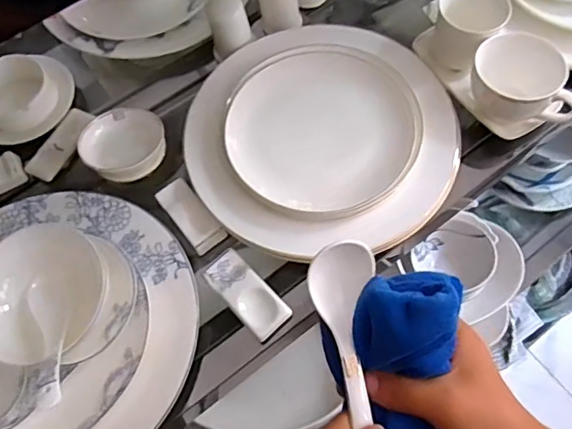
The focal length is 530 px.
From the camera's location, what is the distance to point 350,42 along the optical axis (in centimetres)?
54.0

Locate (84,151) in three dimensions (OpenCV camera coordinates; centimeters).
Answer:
(-18.9, -6.0, 51.3)

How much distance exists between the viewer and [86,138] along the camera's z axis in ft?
1.703

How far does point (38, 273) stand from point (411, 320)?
1.056 ft

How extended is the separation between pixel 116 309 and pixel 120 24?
1.061 feet

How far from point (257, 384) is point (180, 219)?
240mm

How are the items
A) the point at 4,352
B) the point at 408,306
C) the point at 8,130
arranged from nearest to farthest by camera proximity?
the point at 408,306 → the point at 4,352 → the point at 8,130

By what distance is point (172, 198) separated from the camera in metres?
0.511

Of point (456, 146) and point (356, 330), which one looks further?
point (456, 146)

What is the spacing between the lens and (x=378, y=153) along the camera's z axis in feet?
1.612

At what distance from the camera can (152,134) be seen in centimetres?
52.6

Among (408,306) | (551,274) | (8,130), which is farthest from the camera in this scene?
(551,274)

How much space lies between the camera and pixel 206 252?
0.495 metres

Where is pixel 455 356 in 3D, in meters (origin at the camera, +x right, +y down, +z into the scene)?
(0.104, 0.087, 0.320)

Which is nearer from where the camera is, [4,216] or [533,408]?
[4,216]

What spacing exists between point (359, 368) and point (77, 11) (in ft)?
1.652

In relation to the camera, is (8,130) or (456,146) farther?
(8,130)

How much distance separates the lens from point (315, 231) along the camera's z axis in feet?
1.577

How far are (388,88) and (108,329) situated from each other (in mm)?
332

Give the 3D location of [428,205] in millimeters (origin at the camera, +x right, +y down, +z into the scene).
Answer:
(132, -9, 486)

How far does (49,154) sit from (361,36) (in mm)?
342

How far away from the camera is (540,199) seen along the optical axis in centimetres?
84.3

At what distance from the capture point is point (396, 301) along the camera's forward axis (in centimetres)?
30.0
